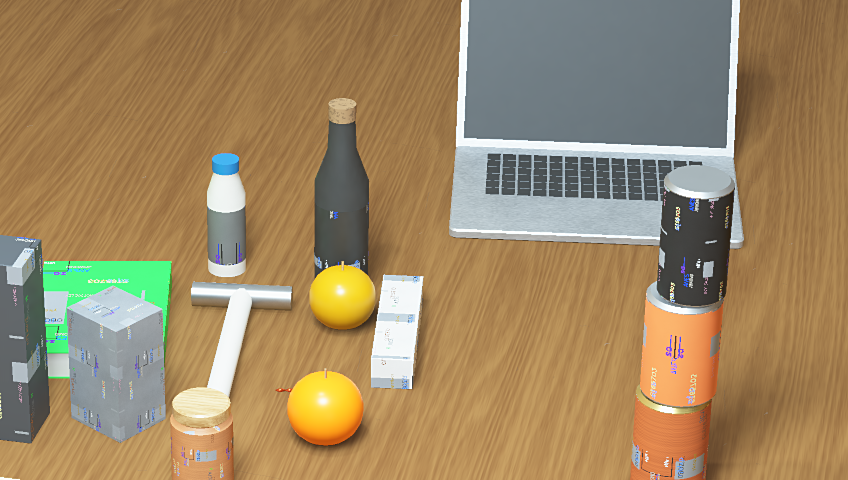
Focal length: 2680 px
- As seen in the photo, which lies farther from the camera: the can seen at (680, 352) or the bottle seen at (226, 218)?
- the bottle
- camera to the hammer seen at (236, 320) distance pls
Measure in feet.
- 9.5 ft
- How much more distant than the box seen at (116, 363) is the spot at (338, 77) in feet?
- 2.8 ft
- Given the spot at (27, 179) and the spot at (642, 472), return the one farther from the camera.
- the spot at (27, 179)
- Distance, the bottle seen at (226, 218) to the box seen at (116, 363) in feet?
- 1.2 ft
